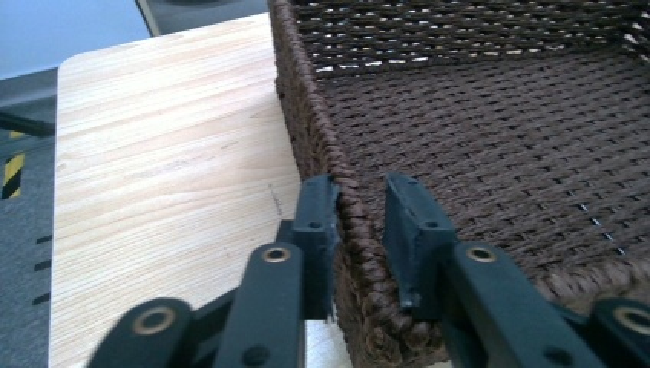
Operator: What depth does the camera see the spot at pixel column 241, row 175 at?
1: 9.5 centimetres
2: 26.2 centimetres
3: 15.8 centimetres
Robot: 2: 26.2 centimetres
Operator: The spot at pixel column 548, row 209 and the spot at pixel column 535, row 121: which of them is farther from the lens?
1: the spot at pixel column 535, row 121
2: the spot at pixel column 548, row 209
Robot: 1: the spot at pixel column 535, row 121
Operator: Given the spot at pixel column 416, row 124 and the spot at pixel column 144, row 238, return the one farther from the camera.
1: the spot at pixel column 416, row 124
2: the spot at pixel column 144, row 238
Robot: 1: the spot at pixel column 416, row 124
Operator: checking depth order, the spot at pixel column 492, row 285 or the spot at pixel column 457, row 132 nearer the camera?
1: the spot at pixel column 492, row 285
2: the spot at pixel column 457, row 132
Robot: 1: the spot at pixel column 492, row 285
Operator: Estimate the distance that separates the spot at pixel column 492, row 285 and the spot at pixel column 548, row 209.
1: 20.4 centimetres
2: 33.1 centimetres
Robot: 1: 20.4 centimetres
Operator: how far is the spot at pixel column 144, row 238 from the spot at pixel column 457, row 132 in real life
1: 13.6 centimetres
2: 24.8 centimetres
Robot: 2: 24.8 centimetres
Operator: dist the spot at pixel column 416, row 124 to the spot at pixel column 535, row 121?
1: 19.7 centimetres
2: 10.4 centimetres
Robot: 2: 10.4 centimetres
